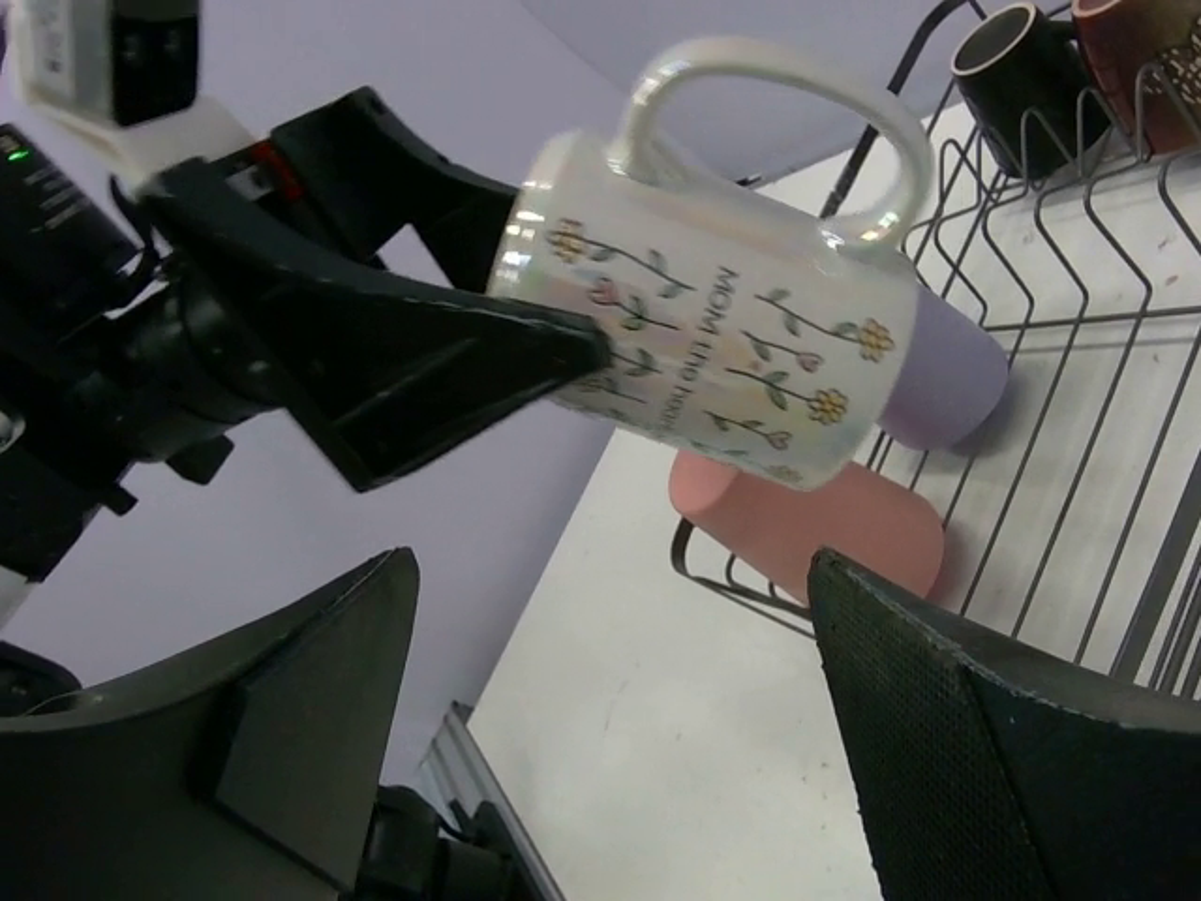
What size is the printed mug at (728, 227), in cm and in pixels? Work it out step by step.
Physical span ≈ 10.9 cm
Edge pixels: (655, 437), (790, 51)
Span in pixels = √((790 - 655)² + (437 - 51)²) = 409 px
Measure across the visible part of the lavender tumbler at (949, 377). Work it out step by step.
Physical span ≈ 7.5 cm
Edge pixels: (929, 449), (967, 318)
Span in pixels = √((967 - 929)² + (449 - 318)²) = 136 px
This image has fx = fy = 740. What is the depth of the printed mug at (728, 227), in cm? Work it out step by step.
Distance from the camera = focal length × physical span / span in pixels = 740 × 10.9 / 409 = 19.7 cm
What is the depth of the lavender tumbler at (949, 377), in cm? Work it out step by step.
Distance from the camera = focal length × physical span / span in pixels = 740 × 7.5 / 136 = 40.8 cm
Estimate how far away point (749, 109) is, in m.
0.800
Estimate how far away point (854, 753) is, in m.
0.122
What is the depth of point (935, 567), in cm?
38.1
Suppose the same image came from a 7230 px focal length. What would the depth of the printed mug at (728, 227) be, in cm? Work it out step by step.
Distance from the camera = focal length × physical span / span in pixels = 7230 × 10.9 / 409 = 192.7 cm
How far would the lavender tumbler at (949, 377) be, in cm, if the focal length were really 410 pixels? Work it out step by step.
Distance from the camera = focal length × physical span / span in pixels = 410 × 7.5 / 136 = 22.6 cm
